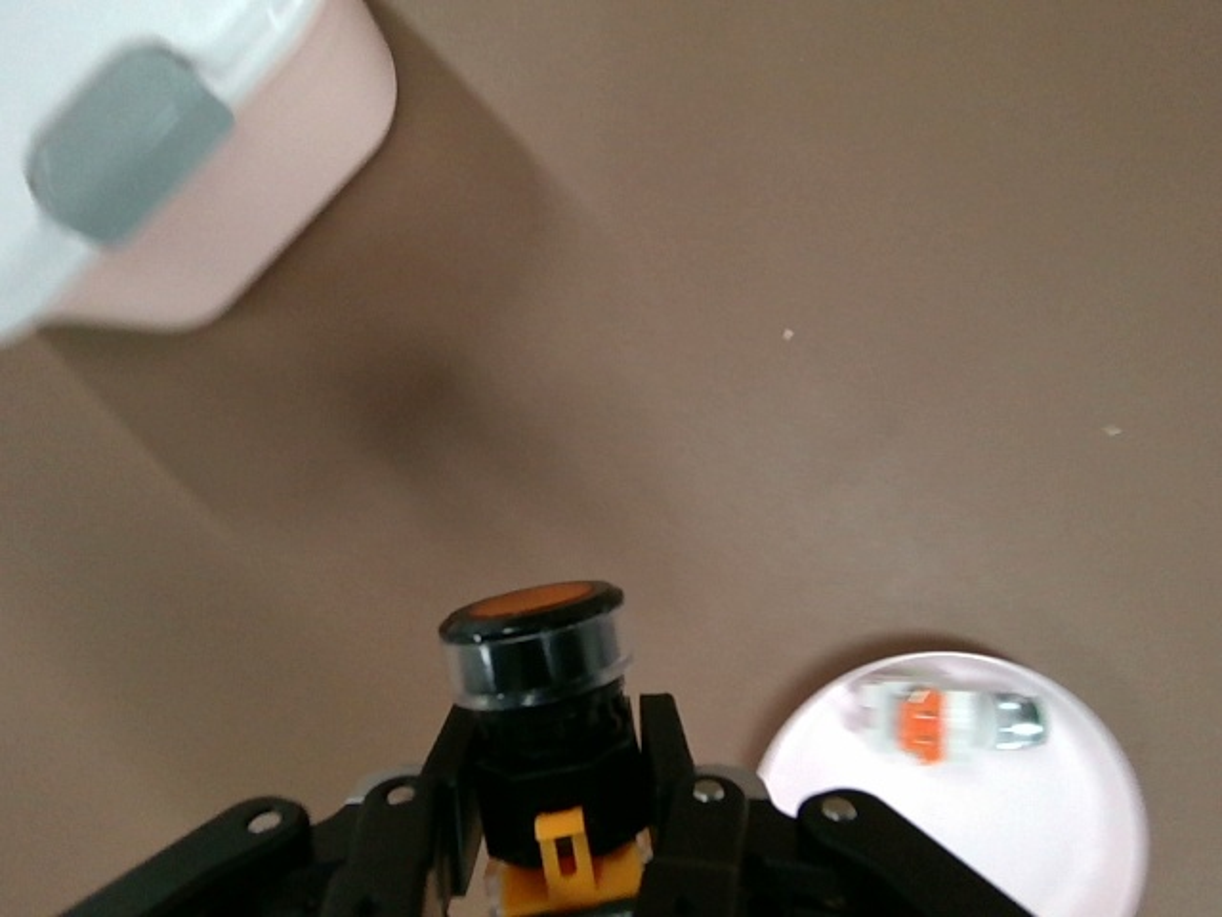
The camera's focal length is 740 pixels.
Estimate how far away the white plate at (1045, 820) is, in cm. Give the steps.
Actual size ≈ 17.2 cm
Opposite edges: (810, 701), (1145, 839)
Size in the image = √((1145 − 810)² + (839 − 701)²) = 362 px
Depth = focal length × actual size ÷ size in the image = 740 × 17.2 ÷ 362 = 35.2 cm
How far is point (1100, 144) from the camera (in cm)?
36.1
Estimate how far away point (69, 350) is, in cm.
40.0
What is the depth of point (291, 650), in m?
0.395
